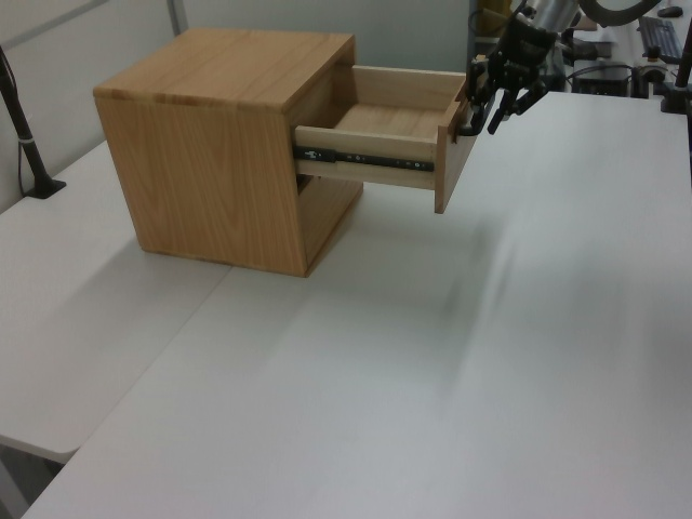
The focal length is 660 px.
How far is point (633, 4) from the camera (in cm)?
79.0
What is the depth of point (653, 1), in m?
0.788
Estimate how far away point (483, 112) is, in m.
1.040
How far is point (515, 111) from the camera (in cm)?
104.5
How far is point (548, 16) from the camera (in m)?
0.917
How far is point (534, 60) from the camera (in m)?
0.963
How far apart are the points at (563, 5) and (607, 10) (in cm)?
11.6
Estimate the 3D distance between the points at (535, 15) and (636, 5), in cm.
15.8
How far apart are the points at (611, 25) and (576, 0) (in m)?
0.114
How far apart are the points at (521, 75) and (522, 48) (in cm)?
5.4
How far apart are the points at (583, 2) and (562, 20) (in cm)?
9.9
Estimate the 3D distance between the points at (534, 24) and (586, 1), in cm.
11.3
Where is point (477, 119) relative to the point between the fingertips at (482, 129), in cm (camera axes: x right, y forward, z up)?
-1.2, -1.8, 1.2
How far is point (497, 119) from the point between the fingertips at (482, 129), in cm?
2.9
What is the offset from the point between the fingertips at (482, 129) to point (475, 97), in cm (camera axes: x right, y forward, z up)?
-2.2, -4.8, 3.9
